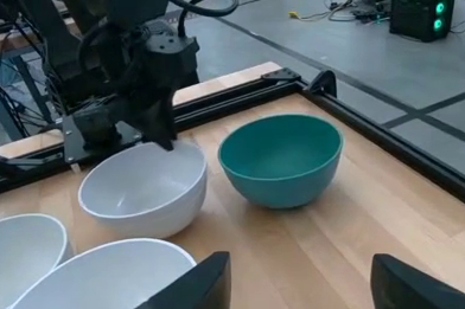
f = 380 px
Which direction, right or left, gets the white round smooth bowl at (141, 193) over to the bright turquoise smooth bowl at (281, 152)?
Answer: right
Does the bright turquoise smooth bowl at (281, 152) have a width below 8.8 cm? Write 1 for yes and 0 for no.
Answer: 0
